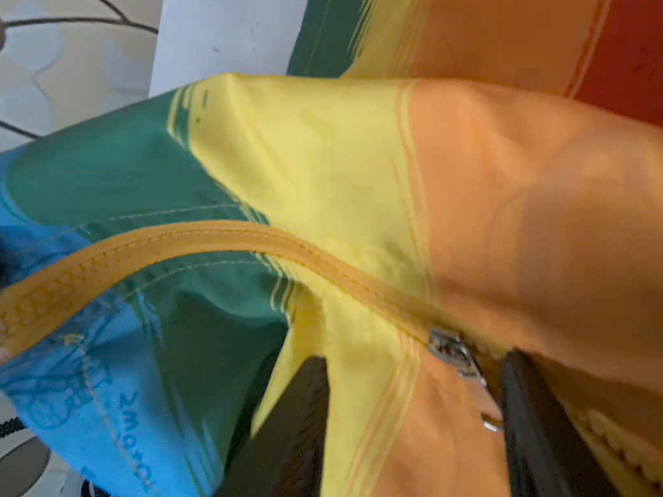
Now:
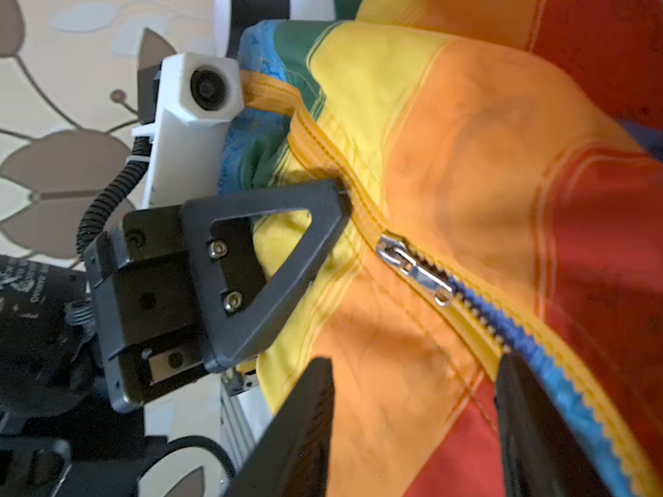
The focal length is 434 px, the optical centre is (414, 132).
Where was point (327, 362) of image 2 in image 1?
moved
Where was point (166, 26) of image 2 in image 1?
out of view
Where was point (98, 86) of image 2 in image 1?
out of view
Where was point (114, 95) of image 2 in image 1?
out of view
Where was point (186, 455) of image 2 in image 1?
hidden
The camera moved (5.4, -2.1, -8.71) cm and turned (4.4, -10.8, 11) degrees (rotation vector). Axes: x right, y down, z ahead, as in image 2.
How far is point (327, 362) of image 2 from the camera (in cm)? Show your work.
Match in image 1: it moved, so can't triangulate
Depth ~ 8.8 cm
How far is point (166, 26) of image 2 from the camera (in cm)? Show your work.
Match in image 1: out of view, so can't triangulate
Depth ~ 59.3 cm
